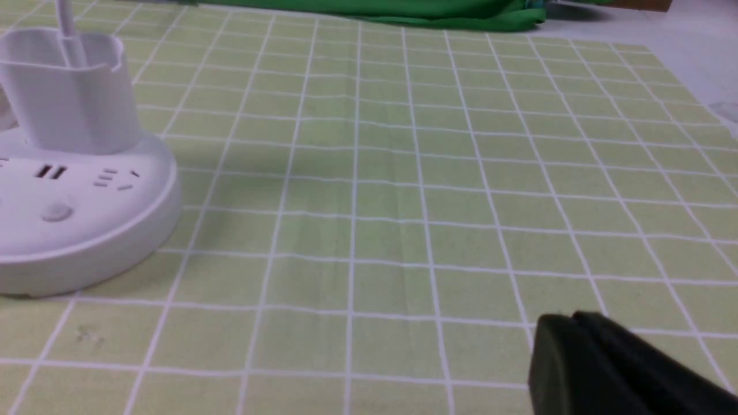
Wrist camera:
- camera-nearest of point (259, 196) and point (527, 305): point (527, 305)
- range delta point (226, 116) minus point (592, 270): 4 inches
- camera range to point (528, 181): 16 inches
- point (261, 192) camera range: 14 inches
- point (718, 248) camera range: 14 inches
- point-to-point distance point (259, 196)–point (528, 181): 8 inches
